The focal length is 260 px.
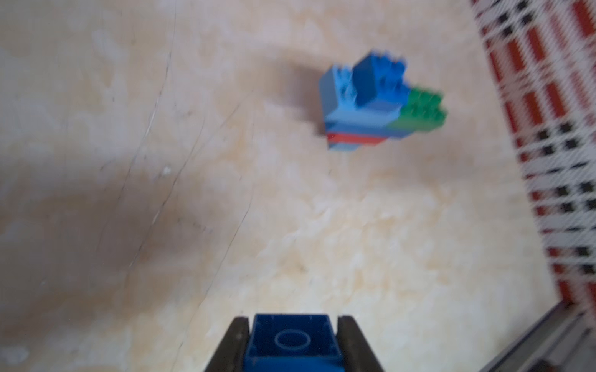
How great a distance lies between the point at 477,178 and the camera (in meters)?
0.408

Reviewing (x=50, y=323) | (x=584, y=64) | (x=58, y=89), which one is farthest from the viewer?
(x=584, y=64)

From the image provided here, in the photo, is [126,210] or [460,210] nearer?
[126,210]

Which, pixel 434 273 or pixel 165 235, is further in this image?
pixel 434 273

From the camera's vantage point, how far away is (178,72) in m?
0.204

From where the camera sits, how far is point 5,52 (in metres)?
0.152

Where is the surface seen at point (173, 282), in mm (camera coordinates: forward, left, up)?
(172, 84, -61)

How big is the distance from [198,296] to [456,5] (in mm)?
645

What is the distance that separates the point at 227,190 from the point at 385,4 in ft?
1.184

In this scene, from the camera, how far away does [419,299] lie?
28.8 centimetres

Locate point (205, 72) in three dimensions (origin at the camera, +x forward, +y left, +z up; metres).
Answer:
(0.215, 0.078, 0.090)

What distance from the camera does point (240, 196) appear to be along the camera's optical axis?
0.685 ft

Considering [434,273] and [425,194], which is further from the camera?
[425,194]

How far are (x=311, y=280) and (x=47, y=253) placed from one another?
18.0cm

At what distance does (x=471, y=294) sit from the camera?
0.338 metres

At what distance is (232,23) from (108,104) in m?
0.131

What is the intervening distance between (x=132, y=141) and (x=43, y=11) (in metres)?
0.096

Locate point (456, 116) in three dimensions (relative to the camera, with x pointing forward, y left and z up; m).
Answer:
(0.416, -0.250, 0.104)

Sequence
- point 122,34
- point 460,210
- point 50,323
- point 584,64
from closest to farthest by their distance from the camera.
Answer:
point 50,323, point 122,34, point 460,210, point 584,64

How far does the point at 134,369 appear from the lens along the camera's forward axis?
15.3cm

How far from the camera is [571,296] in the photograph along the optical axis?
51.6 centimetres

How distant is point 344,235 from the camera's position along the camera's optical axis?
25.4 centimetres

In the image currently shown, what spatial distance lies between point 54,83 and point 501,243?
0.544 meters
